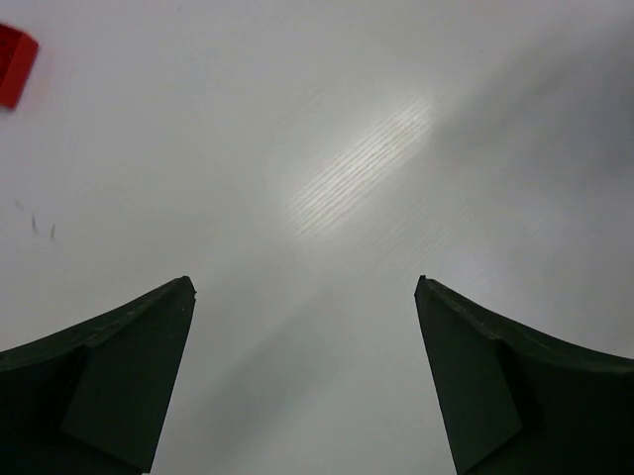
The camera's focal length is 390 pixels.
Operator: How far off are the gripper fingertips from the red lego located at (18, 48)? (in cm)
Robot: 35.6
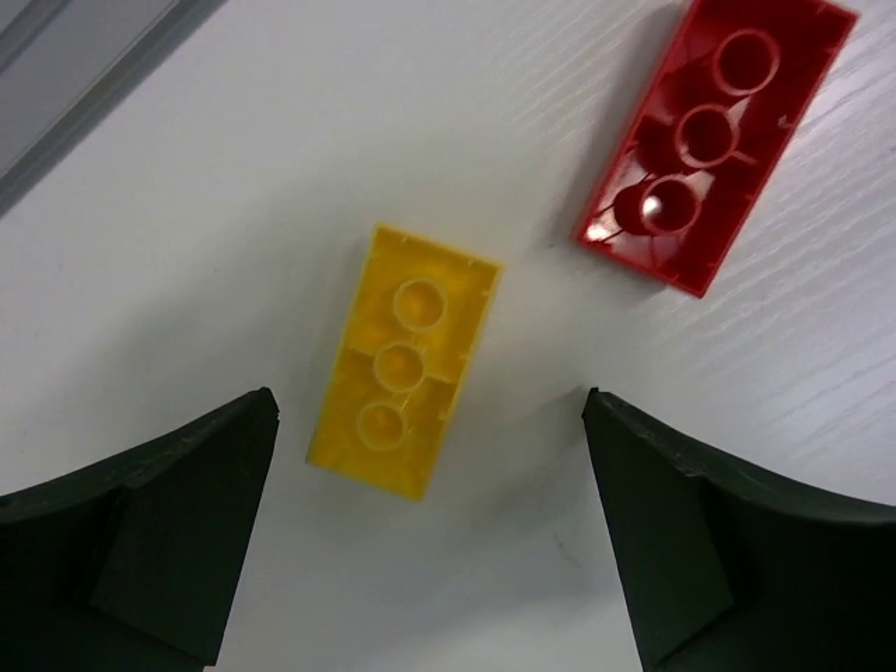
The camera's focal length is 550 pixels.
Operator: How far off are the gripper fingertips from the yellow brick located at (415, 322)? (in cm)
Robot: 2.7
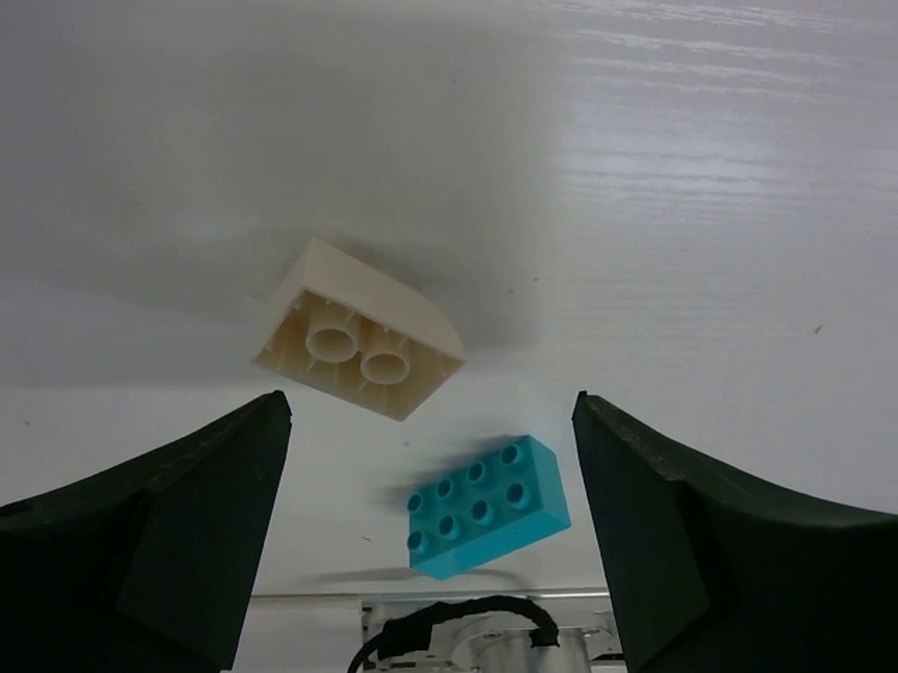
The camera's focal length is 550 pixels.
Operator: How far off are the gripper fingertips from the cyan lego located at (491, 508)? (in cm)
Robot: 6.7
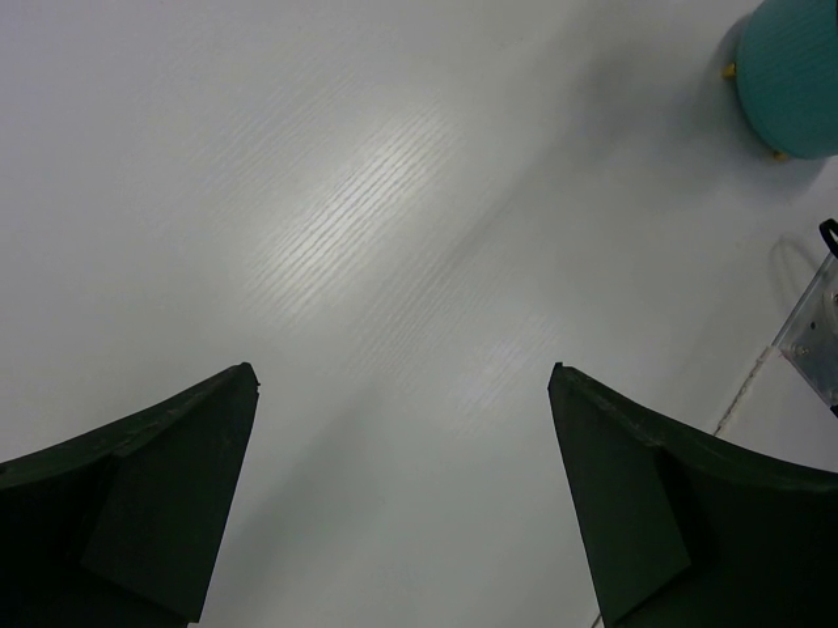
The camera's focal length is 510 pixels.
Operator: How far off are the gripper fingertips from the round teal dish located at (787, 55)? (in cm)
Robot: 41.7
